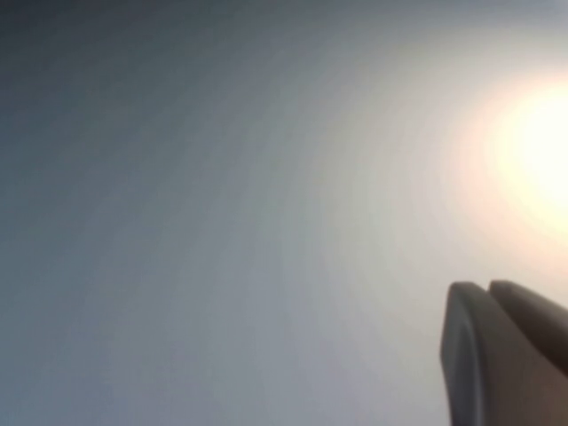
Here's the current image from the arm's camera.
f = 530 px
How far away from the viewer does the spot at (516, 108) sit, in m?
0.75 m
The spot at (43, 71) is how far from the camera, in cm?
75 cm
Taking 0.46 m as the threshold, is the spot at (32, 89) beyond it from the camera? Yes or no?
yes
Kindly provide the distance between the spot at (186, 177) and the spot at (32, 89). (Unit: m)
0.26 m
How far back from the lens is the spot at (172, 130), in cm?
72 cm
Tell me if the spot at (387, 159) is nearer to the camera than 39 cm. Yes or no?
no
